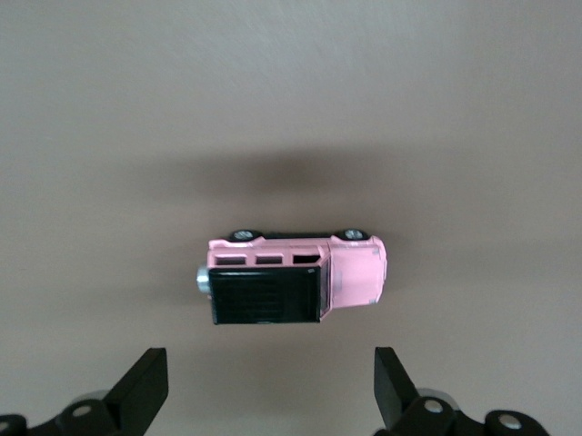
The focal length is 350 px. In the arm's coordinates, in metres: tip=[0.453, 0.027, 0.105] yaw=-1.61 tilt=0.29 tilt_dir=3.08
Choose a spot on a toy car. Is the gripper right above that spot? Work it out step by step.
Toy car: pixel (269, 277)
Spot straight below the gripper: (277, 285)
Error right in the image: about -0.004 m
Error up in the image: about 0.006 m
Image right, in the arm's axes = (cos(yaw), sin(yaw)) = (cos(-1.61), sin(-1.61)) = (-0.039, -0.999)
Image up, in the arm's axes = (-sin(yaw), cos(yaw)) = (0.999, -0.039)
Move = error right * image right + error up * image up = -0.004 * (-0.039, -0.999) + 0.006 * (0.999, -0.039) = (0.006, 0.004) m
Goal = tip + move = (0.453, 0.027) + (0.006, 0.004) = (0.459, 0.031) m
Length of the move = sqrt(0.006^2 + 0.004^2) = 0.007 m
Lined up (within 0.02 m)? 0.007 < 0.02, so yes
